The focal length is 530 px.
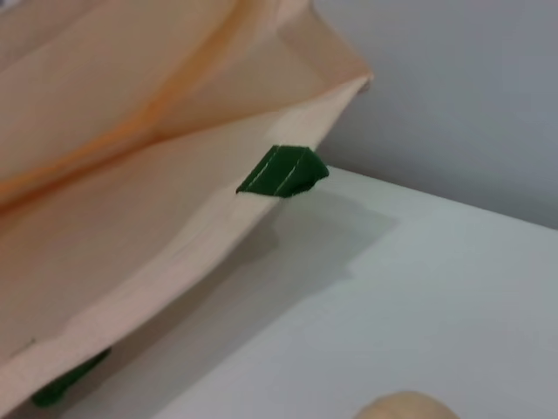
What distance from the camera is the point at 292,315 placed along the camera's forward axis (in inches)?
11.20

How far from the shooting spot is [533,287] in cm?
29.6

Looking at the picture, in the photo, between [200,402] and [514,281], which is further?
[514,281]

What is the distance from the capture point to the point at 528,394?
235 mm

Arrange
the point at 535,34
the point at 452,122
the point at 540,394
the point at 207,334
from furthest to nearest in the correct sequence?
the point at 452,122
the point at 535,34
the point at 207,334
the point at 540,394

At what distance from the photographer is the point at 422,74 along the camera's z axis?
0.40m

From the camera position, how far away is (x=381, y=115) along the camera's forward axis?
44.1 cm

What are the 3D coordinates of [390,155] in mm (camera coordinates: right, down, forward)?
(90, -47, 452)

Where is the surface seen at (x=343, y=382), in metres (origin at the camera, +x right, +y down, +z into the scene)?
(0.027, 0.079, 0.245)

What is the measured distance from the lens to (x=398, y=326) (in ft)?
0.90

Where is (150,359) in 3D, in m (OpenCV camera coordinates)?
(-0.067, 0.074, 0.266)

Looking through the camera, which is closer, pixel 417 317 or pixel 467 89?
pixel 417 317

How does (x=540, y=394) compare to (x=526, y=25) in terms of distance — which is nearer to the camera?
(x=540, y=394)

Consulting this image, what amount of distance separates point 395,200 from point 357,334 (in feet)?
0.48

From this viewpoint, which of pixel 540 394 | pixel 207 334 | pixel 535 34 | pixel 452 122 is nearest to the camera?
pixel 540 394

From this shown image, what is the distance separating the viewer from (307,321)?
0.918ft

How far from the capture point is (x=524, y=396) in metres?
0.23

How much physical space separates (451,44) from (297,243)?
18.1 cm

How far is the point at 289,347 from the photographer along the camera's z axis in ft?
0.87

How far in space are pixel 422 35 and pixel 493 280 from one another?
190mm

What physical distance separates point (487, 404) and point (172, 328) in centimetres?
15.9

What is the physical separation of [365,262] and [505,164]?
144 millimetres

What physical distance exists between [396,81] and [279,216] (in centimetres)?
14.6
